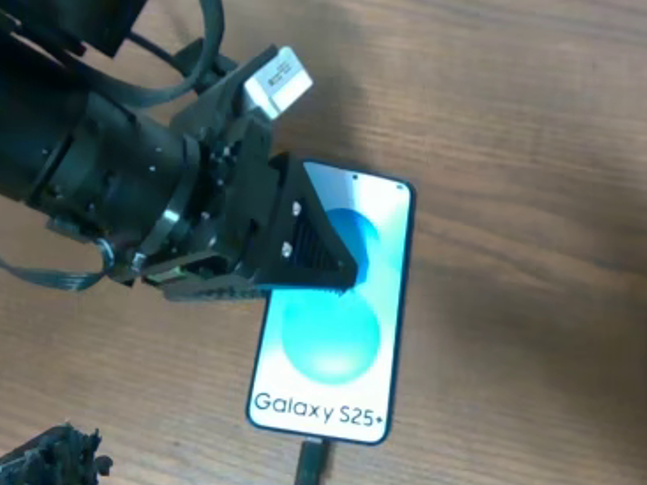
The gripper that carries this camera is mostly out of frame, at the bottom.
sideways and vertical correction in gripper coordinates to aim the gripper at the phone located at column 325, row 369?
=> left: 2.1 centimetres, down: 11.2 centimetres
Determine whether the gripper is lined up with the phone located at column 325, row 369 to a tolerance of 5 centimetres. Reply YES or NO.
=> NO
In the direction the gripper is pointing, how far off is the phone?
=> 18.5 centimetres
